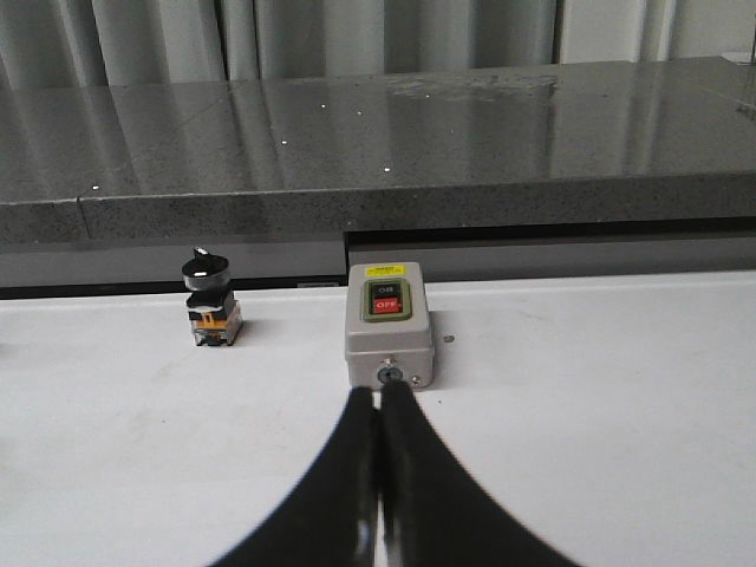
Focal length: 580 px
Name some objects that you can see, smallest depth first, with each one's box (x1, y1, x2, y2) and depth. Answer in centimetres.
gray switch box: [345, 262, 435, 390], 37.6 cm
small black orange device: [182, 247, 243, 346], 43.8 cm

